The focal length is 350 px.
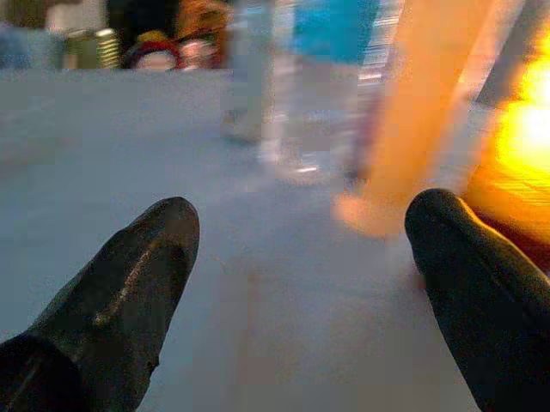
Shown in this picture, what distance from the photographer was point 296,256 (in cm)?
20.4

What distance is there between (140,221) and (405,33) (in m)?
0.144

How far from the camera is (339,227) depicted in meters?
0.235

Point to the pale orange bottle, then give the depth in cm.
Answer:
(413, 129), 17.1 cm

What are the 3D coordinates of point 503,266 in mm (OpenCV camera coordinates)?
(43, 12, 65)

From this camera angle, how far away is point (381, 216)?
19.8cm

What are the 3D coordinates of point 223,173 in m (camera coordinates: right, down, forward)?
(-0.040, -0.022, 0.271)

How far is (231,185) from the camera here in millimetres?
258

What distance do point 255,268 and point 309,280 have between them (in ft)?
0.098

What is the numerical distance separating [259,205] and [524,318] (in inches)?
7.53

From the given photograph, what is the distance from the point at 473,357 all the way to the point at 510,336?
12mm

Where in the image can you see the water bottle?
[322,77]

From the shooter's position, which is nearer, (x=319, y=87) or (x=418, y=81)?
(x=418, y=81)

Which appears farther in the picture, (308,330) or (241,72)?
(241,72)

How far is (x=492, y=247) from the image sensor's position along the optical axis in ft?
0.227

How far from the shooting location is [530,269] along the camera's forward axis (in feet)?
0.209

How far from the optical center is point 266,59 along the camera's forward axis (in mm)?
267

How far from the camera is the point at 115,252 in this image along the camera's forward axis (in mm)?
68

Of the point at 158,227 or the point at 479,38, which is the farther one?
the point at 479,38
